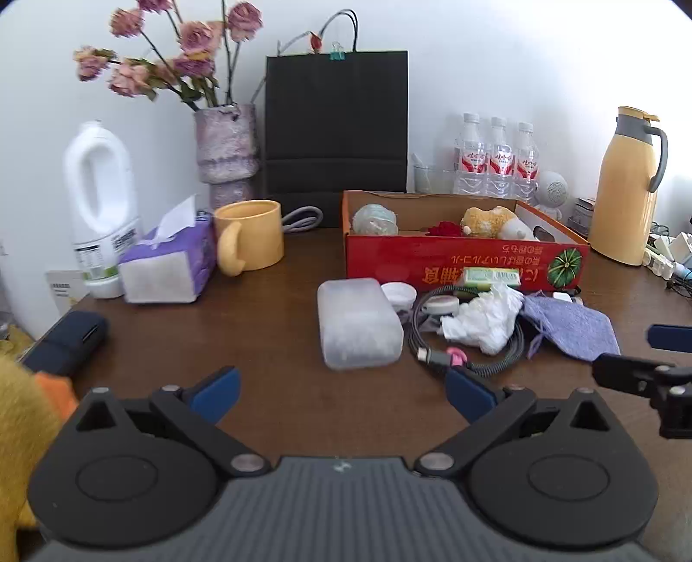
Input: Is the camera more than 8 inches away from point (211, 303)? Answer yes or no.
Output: yes
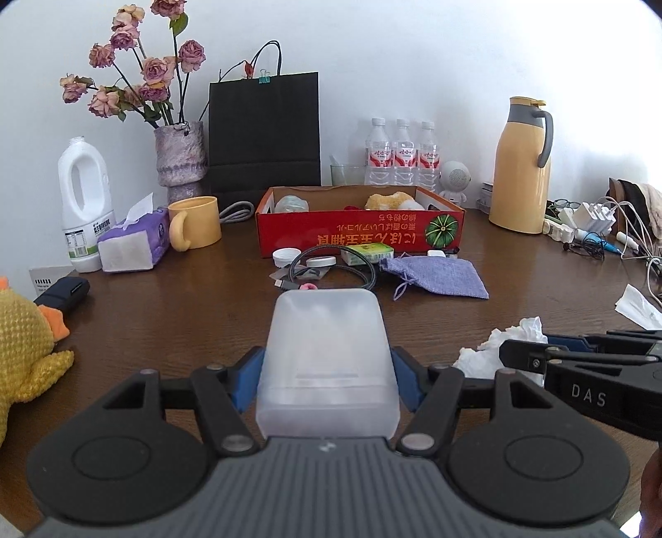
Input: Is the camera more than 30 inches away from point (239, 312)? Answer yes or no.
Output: no
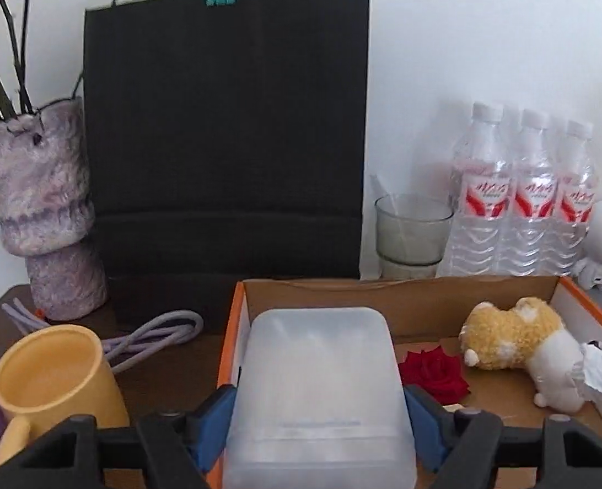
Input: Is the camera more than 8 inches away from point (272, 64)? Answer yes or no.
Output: yes
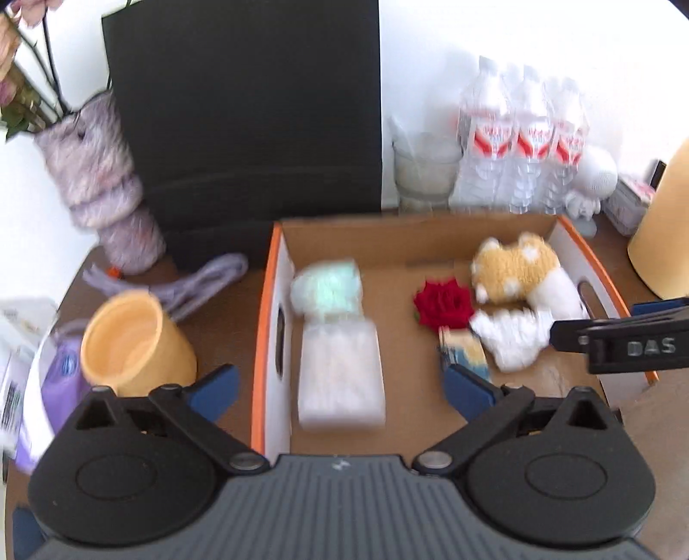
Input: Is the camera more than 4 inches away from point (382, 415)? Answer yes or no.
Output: yes
